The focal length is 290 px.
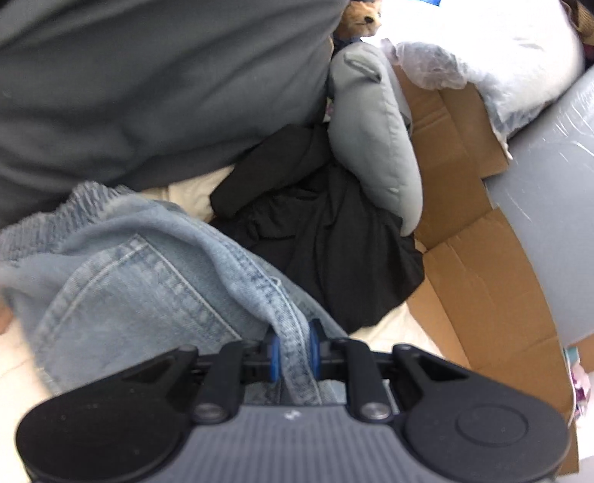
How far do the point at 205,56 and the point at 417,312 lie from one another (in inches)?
21.09

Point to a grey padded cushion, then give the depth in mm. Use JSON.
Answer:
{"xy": [376, 143], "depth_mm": 279}

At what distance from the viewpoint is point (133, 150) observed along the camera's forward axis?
0.218 metres

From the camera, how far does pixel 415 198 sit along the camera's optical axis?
31.2 cm

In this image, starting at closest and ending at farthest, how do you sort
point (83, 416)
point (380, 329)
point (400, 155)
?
point (83, 416) → point (400, 155) → point (380, 329)

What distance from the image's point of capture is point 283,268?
0.281 m

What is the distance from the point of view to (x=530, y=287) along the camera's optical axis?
0.377 m

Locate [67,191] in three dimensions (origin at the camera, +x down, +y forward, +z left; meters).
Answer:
(-0.049, 0.191, 0.207)

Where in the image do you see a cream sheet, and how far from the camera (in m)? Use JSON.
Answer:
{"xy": [191, 194], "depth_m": 0.279}

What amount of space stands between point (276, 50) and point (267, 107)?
5.9cm

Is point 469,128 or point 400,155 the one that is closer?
point 400,155

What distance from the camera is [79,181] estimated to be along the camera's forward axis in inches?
7.74

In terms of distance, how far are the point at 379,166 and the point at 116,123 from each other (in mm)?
261

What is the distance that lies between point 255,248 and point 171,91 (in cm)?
16.9

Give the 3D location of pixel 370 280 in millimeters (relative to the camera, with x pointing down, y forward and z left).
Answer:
(42, 299, -81)

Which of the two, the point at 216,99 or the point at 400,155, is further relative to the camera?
the point at 400,155

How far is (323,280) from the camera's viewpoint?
0.286m

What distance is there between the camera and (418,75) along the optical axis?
38.5cm

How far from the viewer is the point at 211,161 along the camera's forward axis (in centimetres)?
27.7

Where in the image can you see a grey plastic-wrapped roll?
[555, 204]
